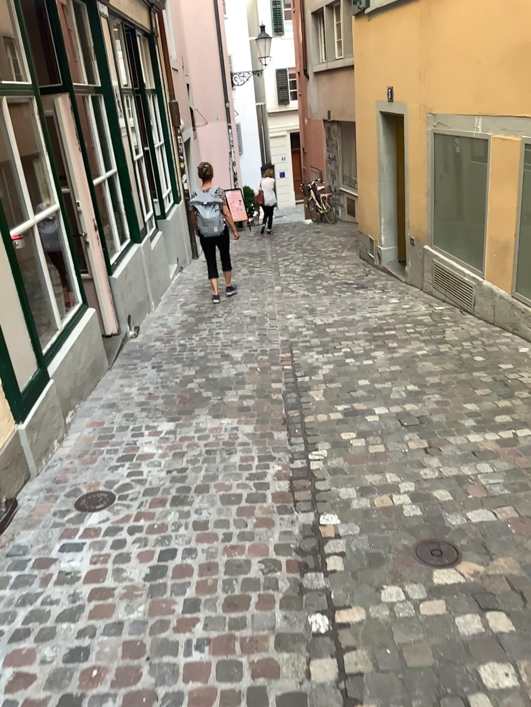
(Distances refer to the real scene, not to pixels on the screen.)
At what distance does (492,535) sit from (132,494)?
63.9 inches

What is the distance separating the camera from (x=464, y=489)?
8.87 feet

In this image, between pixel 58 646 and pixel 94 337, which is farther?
pixel 94 337

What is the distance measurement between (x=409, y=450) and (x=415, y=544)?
82cm

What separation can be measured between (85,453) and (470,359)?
279 centimetres

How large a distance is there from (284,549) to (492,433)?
4.76 feet

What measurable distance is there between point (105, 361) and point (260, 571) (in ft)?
9.81

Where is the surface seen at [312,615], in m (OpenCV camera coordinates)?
(0.17, 0.93, 2.03)

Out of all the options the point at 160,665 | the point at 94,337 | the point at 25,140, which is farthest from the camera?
the point at 94,337

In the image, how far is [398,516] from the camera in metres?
2.56

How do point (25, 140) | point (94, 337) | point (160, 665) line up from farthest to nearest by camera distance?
1. point (94, 337)
2. point (25, 140)
3. point (160, 665)

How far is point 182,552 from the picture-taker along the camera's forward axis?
94.6 inches

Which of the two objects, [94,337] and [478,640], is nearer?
[478,640]

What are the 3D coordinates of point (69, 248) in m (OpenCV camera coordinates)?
(-1.44, -0.72, 4.36)

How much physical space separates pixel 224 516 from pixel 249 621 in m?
0.66

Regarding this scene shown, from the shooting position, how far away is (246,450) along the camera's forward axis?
329 cm

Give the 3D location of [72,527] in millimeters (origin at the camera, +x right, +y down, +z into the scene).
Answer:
(-846, 800, 2598)

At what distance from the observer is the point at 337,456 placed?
315 centimetres

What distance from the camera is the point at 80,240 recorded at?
4562 mm

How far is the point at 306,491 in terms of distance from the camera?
282 centimetres

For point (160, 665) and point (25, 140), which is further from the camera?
point (25, 140)

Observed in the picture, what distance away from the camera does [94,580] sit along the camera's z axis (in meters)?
2.26

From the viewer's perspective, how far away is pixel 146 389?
4.28m
